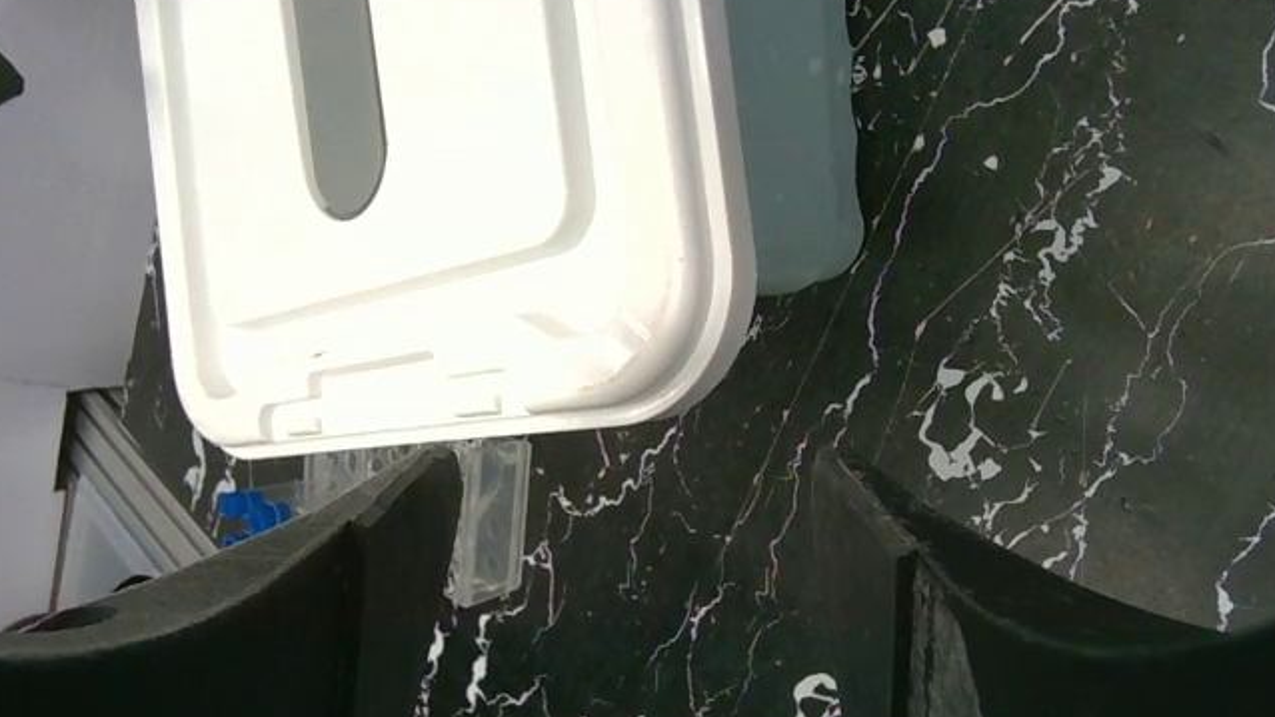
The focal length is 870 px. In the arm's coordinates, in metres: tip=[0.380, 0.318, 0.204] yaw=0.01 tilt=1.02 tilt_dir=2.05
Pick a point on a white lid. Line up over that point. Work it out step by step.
White lid: pixel (500, 94)
Going straight down, the gripper lands at: (964, 406)
Gap right in the picture ≈ -0.055 m
Gap up in the picture ≈ 0.080 m
Picture right, in the arm's axes = (cos(yaw), sin(yaw)) = (cos(0.01), sin(0.01)) = (1.000, 0.010)
Picture up, in the arm's axes = (-sin(yaw), cos(yaw)) = (-0.010, 1.000)
Move = gap right · picture right + gap up · picture up = -0.055 · (1.000, 0.010) + 0.080 · (-0.010, 1.000) = (-0.056, 0.079) m
Goal = tip + move = (0.380, 0.318) + (-0.056, 0.079) = (0.324, 0.397) m
Distance to move = √((-0.056)² + 0.079²) = 0.097 m
Lined up before the move (within 0.02 m)? 0.097 ≥ 0.02, so no
